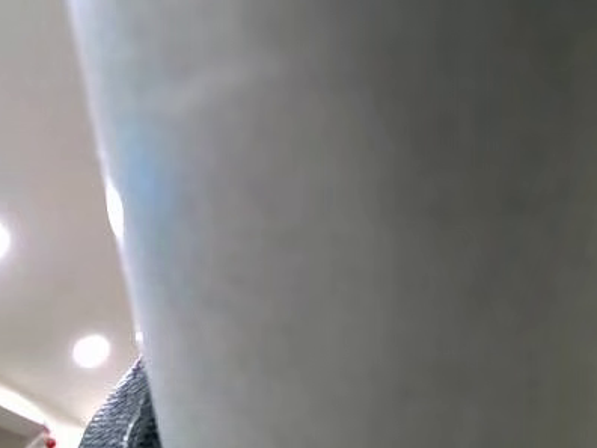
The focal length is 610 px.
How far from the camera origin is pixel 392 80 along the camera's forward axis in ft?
0.157

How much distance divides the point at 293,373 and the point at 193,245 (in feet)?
0.050

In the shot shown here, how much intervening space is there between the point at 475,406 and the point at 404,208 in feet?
0.066

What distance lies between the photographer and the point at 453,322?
5.3 centimetres

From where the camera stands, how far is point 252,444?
0.061m

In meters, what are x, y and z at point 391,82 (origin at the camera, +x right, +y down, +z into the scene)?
(0.007, -0.011, 0.048)

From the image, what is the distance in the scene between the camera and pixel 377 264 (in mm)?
52

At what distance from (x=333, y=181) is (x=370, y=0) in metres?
0.014

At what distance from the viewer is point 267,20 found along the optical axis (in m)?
0.049

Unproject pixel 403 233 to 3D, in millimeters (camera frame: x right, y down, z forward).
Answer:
(9, 1, 51)

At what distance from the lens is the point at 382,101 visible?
0.158 feet

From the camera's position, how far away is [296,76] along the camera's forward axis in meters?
0.050

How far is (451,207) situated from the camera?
50mm

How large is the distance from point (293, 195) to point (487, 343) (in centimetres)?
2.1

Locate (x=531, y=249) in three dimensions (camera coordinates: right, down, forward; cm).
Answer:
(1.9, 0.2, 5.1)

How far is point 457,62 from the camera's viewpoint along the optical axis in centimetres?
4.7

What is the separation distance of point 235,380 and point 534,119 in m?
0.036
